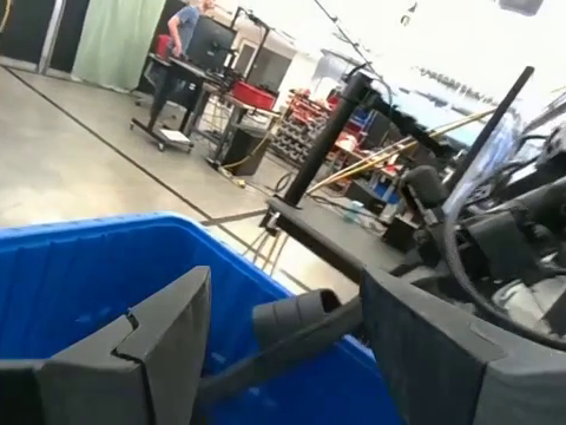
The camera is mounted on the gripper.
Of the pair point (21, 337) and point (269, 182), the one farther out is point (269, 182).
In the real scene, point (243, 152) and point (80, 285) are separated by 439 centimeters, point to point.
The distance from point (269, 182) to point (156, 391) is 512 centimeters.
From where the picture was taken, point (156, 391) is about 6 centimeters away.
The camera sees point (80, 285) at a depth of 43 centimeters.
